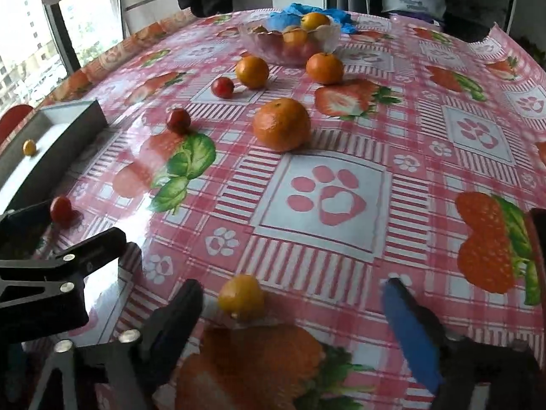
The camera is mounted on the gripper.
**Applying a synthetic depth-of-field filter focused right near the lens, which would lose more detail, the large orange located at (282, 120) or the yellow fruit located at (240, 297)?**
the large orange

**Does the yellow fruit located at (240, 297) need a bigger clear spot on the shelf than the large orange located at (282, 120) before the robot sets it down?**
no

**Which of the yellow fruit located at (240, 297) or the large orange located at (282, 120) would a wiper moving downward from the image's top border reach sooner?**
the large orange

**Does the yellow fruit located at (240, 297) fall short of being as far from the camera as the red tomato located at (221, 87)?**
yes

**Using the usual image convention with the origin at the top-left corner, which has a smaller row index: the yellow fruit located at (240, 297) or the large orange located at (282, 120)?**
the large orange

